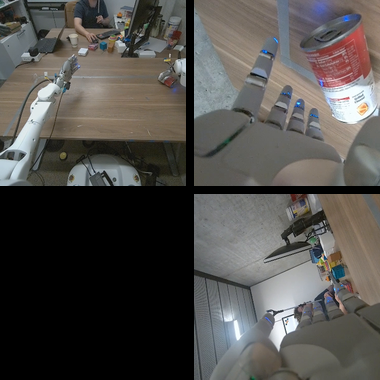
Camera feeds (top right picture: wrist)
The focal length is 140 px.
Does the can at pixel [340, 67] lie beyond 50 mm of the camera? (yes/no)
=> yes
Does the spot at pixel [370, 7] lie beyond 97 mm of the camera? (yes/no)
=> yes
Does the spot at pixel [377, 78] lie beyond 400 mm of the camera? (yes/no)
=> no
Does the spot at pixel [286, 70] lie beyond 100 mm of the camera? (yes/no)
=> yes
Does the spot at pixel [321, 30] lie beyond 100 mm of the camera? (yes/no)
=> yes
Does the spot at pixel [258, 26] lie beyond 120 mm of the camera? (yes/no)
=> yes
